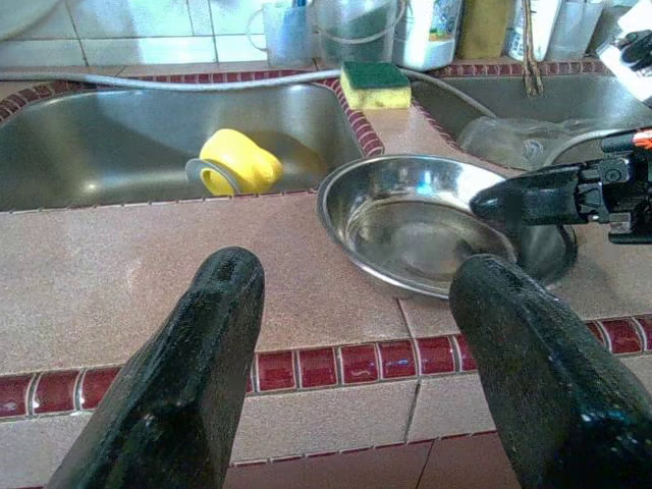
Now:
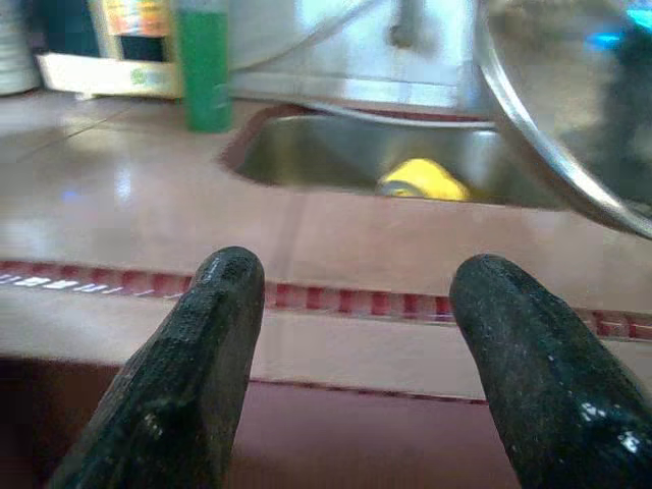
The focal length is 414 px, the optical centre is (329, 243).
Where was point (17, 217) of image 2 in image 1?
out of view
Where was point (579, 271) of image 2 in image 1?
hidden
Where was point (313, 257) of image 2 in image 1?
out of view
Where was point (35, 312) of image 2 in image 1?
out of view
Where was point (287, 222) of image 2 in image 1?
out of view
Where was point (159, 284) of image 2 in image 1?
out of view
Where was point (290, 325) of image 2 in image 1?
out of view
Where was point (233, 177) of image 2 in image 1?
out of view
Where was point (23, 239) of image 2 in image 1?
out of view
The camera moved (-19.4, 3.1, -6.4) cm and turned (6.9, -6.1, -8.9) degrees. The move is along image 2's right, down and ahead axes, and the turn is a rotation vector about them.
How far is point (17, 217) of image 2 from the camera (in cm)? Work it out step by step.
In image 1: out of view, so can't triangulate
Depth by eye ≈ 30.9 cm
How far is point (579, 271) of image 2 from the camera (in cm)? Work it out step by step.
In image 1: hidden, so can't triangulate
Depth by eye ≈ 28.9 cm
